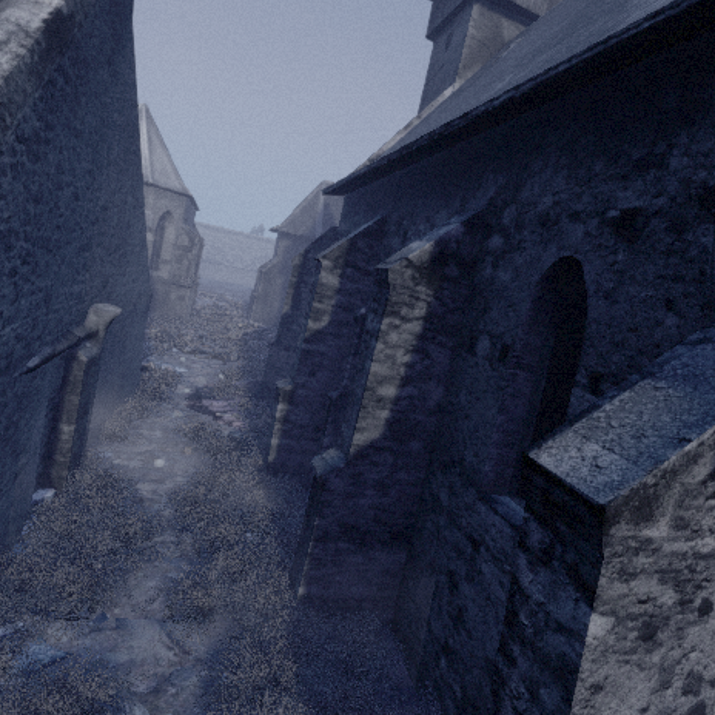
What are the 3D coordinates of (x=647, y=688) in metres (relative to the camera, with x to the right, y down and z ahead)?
(1.52, 1.71, 2.57)

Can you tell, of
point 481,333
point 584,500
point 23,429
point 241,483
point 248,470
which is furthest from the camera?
point 248,470

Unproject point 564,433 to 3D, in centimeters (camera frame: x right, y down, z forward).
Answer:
(122, 44, 285)

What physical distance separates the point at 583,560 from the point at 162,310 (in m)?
31.1

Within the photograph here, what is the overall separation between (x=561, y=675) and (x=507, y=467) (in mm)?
3130

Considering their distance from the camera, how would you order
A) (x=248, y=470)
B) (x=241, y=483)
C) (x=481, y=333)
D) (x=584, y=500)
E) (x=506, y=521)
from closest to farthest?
(x=584, y=500), (x=506, y=521), (x=481, y=333), (x=241, y=483), (x=248, y=470)

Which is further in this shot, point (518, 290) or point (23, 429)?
point (23, 429)

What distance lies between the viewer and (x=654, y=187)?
372 cm

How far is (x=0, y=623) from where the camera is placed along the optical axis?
20.0 feet

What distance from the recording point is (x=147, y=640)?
248 inches

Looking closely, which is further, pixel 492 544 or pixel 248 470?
pixel 248 470

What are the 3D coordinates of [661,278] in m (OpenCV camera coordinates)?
(2.32, -0.61, 3.55)

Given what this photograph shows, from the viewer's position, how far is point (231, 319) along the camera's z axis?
32.5 meters

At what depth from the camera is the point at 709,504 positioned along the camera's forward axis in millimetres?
2434

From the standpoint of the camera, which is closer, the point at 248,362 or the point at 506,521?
the point at 506,521

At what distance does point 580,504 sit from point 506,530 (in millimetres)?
2770

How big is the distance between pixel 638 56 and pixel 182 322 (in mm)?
28609

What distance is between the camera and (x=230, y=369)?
20.4 m

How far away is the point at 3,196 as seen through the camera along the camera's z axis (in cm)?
459

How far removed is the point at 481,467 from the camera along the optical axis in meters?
5.56

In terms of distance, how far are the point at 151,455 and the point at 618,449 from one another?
10.6m

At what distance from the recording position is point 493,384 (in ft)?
18.2

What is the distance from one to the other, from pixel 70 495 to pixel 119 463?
234 cm
